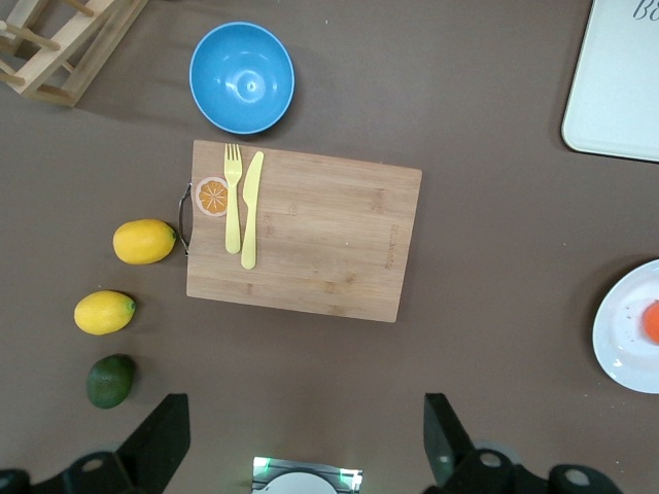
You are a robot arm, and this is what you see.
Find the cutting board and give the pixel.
column 308, row 232
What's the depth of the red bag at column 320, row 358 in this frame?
No red bag in view
